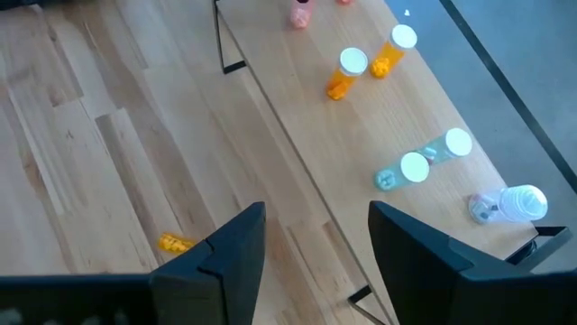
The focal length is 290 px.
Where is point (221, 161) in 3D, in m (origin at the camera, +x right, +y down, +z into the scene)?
(-0.108, -0.002, 0.436)

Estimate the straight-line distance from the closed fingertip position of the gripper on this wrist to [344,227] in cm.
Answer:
19.0

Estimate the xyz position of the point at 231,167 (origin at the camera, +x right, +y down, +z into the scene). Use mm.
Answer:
(-93, 8, 436)

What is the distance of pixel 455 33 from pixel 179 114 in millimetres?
1689

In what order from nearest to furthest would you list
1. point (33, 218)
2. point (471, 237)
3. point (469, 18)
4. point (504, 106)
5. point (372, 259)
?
point (372, 259) < point (471, 237) < point (33, 218) < point (504, 106) < point (469, 18)

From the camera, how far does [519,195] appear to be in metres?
0.261

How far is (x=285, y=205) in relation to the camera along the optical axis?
1.429 feet

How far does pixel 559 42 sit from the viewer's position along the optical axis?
1.694 m

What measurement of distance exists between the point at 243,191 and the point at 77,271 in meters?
0.235

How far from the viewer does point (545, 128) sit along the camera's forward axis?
1531 mm

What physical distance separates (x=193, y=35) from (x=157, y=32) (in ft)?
0.186

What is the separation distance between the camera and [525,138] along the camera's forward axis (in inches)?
58.95

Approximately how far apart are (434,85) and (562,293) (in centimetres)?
35.1

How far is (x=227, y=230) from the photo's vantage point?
0.263ft

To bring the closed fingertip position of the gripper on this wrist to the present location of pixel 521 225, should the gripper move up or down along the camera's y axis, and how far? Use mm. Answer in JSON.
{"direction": "down", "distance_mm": 51}

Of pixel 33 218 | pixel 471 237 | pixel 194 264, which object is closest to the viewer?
pixel 194 264

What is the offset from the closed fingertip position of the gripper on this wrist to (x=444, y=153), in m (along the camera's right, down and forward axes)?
(0.129, -0.027, 0.159)

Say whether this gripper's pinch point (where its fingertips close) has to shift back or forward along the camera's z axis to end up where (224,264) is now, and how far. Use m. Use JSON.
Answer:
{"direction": "back", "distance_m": 0.047}

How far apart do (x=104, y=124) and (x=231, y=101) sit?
7.34 inches

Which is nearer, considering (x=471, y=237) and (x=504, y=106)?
(x=471, y=237)

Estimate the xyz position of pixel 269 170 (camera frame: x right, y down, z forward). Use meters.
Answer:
(-0.038, 0.012, 0.444)

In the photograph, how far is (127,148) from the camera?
41.9 centimetres

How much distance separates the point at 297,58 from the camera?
327 mm

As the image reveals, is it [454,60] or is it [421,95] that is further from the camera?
[454,60]

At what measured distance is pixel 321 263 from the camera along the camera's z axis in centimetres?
42.4

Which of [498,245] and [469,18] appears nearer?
[498,245]

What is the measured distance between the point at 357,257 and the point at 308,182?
18.1 cm
